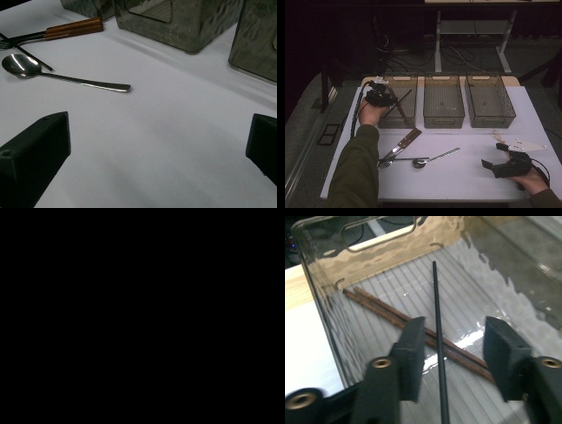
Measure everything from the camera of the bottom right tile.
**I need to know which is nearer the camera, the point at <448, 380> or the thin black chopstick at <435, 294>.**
the point at <448, 380>

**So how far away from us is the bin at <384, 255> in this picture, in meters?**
0.238 m

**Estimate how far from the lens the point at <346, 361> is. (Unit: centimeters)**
11.7 cm

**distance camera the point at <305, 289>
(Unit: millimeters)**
240 mm

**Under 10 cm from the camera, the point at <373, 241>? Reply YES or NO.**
NO

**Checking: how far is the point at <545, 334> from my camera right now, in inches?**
7.3 in

